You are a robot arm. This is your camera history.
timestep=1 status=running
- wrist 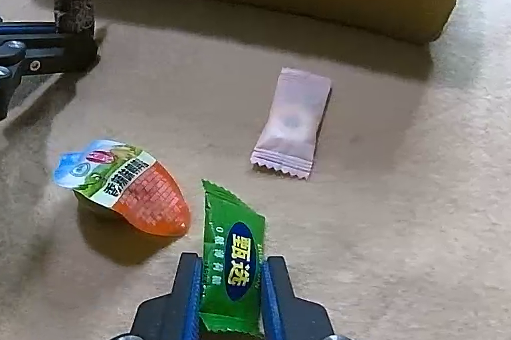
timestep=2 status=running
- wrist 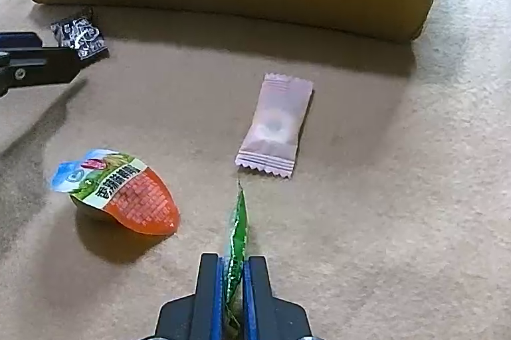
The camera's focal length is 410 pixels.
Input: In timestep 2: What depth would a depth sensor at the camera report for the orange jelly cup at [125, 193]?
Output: 13.8 centimetres
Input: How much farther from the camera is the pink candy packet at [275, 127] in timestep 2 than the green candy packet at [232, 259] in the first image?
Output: 5.1 centimetres
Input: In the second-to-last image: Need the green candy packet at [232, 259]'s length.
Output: 4.1 centimetres
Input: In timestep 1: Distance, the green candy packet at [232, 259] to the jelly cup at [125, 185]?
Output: 4.1 centimetres
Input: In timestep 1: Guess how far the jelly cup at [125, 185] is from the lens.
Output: 12.6 centimetres
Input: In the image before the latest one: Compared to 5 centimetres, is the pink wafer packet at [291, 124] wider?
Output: no
